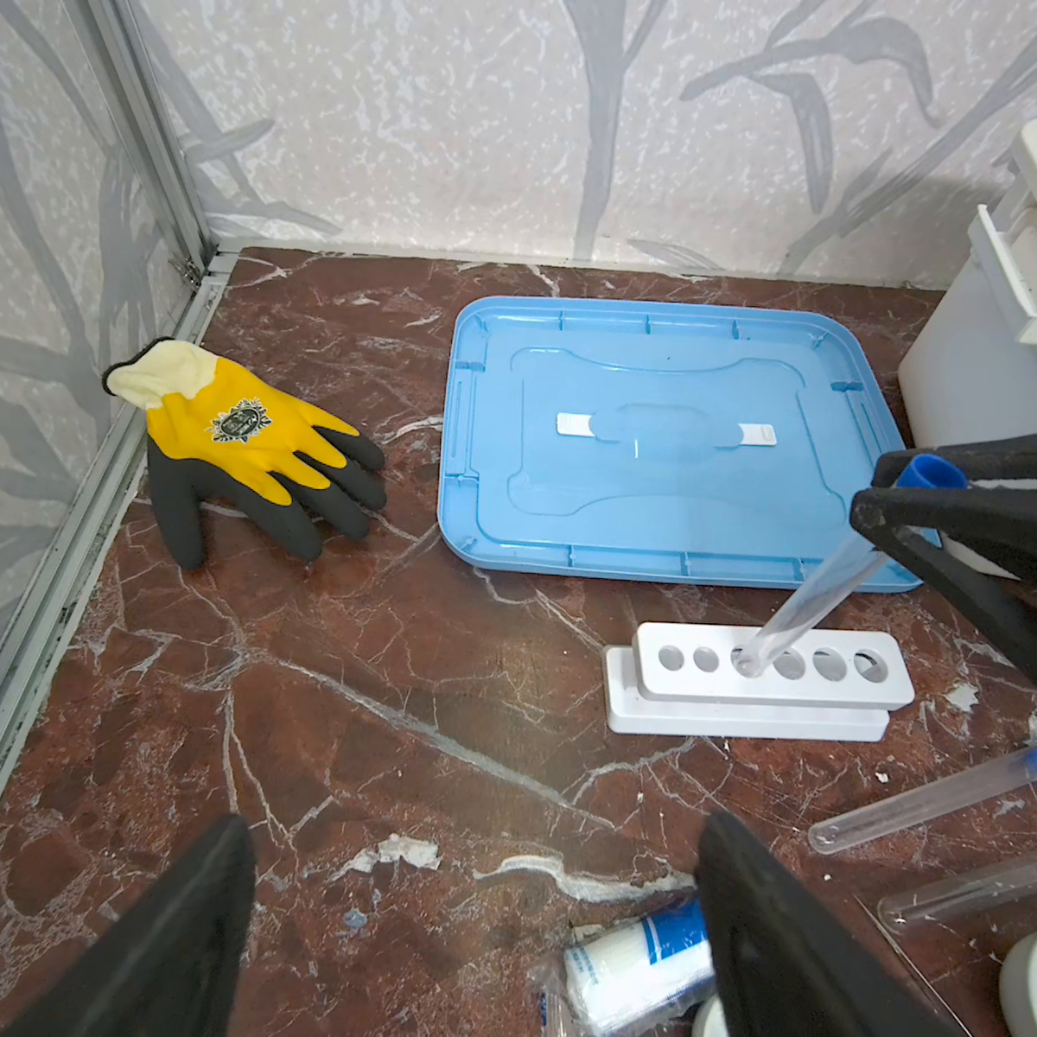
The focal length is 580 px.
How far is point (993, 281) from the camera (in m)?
0.323
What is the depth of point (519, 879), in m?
0.298
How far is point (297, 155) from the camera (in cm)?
53.1
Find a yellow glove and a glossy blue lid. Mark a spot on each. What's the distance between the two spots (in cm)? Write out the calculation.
Yellow glove: at (245, 444), depth ≈ 40.0 cm
Glossy blue lid: at (665, 441), depth ≈ 43.9 cm
Offset across the image ≈ 30.1 cm
Depth offset = 43.9 - 40.0 = 3.9 cm
Straight-line distance = √(offset across the image² + depth offset²) = √(30.1² + 3.9²) = 30.4 cm
